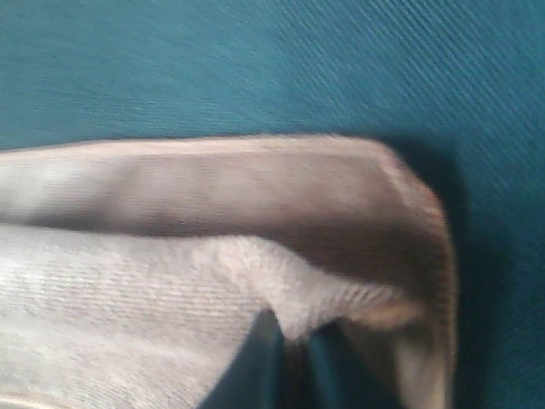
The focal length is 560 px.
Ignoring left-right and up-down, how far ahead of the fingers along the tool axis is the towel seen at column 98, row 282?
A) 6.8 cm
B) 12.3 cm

A

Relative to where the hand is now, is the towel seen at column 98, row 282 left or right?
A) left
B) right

A

